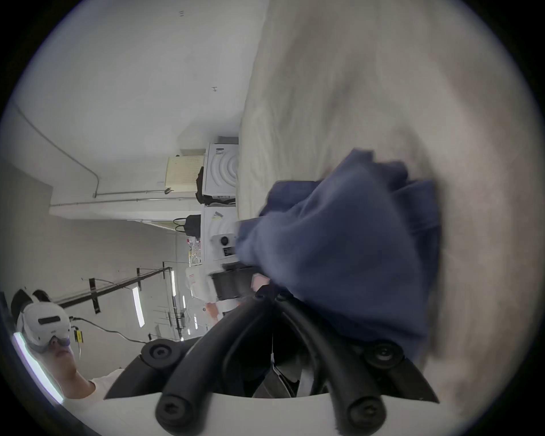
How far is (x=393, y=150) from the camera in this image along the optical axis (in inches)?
3.15

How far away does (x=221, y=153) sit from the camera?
4.457 ft

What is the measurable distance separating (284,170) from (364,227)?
0.237 metres

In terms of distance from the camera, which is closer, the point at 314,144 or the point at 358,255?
the point at 358,255

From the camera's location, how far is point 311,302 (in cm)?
8.0

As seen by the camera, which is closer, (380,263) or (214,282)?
(380,263)

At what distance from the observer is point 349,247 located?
0.078 meters

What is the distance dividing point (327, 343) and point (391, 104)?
0.458 ft

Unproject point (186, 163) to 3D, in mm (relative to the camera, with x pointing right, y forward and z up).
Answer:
(-930, 1551, 590)

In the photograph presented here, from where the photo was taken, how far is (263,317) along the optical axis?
7.7 cm

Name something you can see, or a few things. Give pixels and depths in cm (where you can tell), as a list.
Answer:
- shirt [339,251]: 8.0 cm
- headset [41,325]

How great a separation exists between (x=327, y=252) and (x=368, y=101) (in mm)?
118

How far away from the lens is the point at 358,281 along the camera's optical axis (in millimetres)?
72

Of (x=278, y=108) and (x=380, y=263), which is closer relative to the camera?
(x=380, y=263)

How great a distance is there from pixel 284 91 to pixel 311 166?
218mm

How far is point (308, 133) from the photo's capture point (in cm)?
19.4

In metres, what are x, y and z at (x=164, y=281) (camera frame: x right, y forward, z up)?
(-2.571, 3.153, -1.509)

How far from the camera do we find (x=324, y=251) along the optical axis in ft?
0.271
